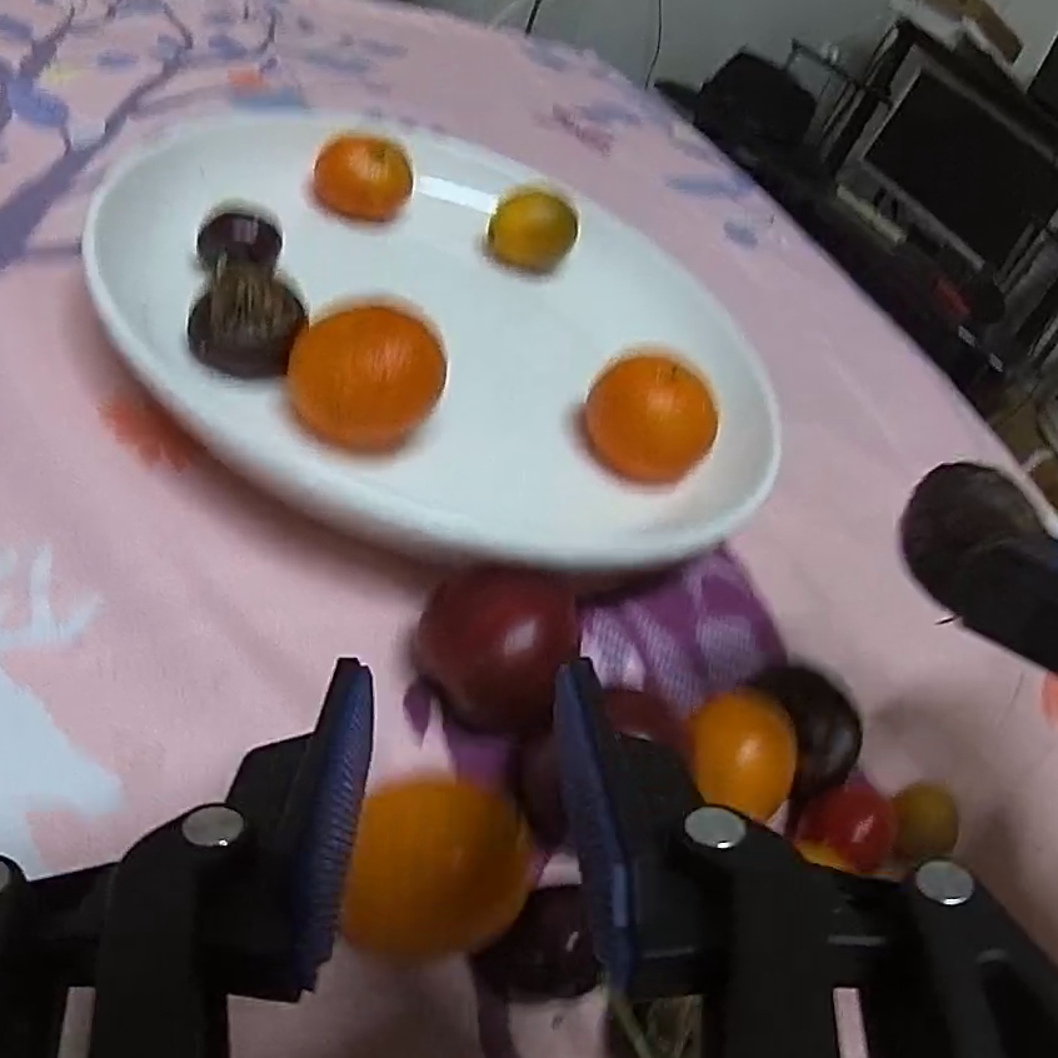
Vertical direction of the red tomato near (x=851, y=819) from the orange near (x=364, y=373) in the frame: down
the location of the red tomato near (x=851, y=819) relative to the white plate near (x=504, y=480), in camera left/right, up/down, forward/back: 8.9 centimeters right, 8.9 centimeters down and 6.5 centimeters back
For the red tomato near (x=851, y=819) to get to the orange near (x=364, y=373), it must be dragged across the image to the left.
